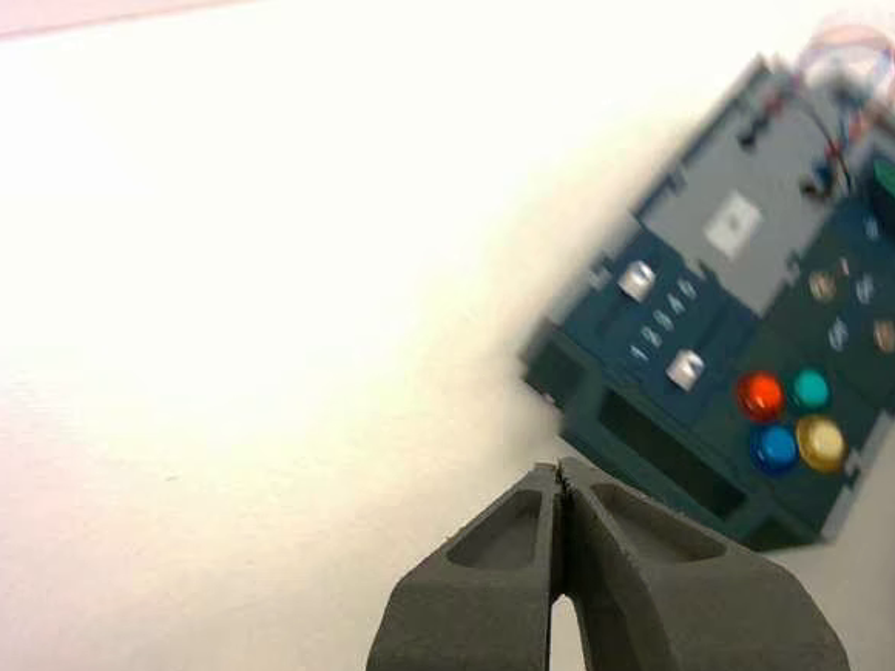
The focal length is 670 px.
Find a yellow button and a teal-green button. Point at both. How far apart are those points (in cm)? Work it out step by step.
Yellow button: at (821, 443), depth ≈ 40.8 cm
Teal-green button: at (807, 384), depth ≈ 42.0 cm
Gap across the image ≈ 3.6 cm
Depth gap = 42.0 - 40.8 = 1.2 cm
Total distance = √(gap across the image² + depth gap²) = √(3.6² + 1.2²) = 3.8 cm
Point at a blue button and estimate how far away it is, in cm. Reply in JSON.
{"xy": [772, 438], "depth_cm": 40.2}
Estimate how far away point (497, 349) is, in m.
0.486
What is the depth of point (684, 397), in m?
0.407
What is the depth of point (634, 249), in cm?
43.5
